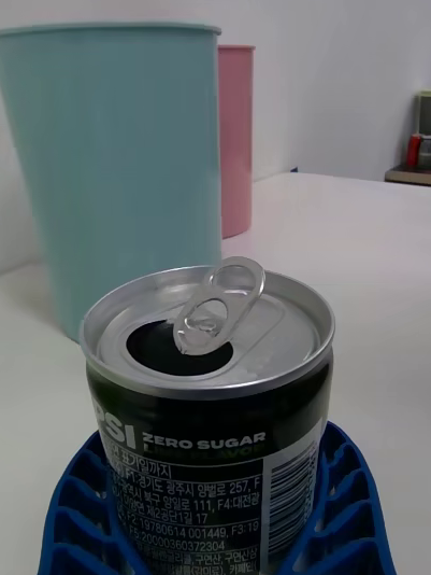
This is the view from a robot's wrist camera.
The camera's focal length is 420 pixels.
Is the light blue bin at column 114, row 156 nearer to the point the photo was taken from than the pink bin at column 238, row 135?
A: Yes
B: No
A

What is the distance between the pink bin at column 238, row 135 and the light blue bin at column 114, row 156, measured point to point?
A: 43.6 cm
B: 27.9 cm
B

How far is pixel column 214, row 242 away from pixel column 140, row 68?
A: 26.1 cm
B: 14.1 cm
B

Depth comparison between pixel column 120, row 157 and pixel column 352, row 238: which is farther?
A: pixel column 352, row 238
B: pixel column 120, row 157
A

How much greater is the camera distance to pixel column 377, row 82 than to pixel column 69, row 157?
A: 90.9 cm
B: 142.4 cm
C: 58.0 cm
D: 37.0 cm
A

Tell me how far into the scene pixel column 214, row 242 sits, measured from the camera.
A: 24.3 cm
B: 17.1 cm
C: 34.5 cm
C

